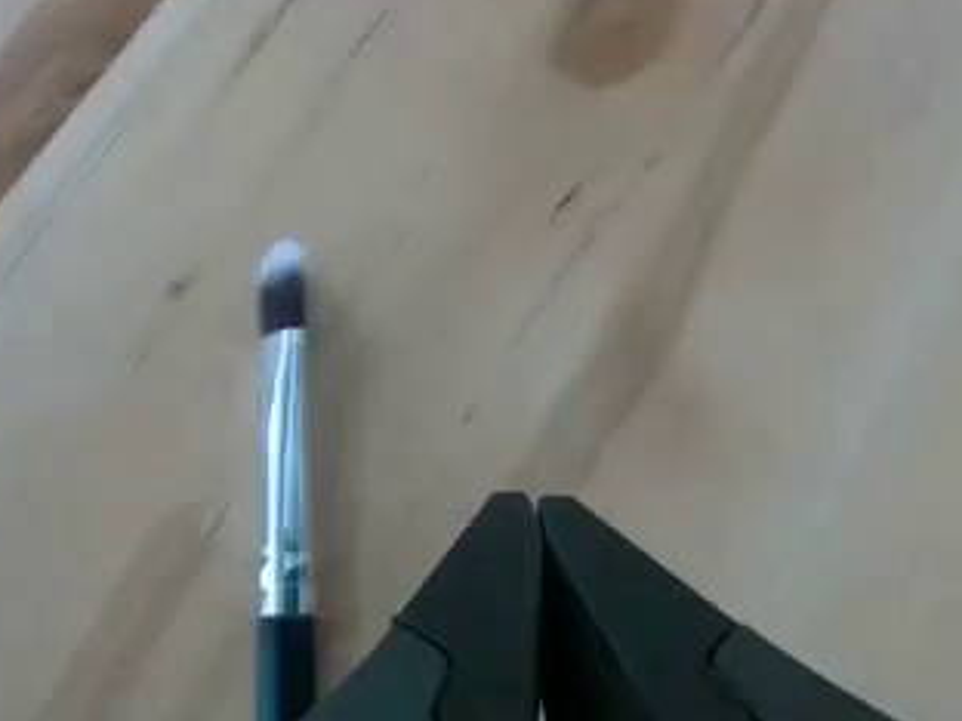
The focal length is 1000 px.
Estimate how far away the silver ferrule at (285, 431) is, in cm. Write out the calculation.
True size: about 4.1 cm
Endpoints: (285, 331), (285, 614)
Apparent size = 614 - 331 = 283 px
Distance = focal length * true size / apparent size = 1000 * 4.1 / 283 = 14.5 cm
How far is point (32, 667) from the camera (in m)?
0.135
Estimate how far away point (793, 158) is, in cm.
16.5
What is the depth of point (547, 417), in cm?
15.0
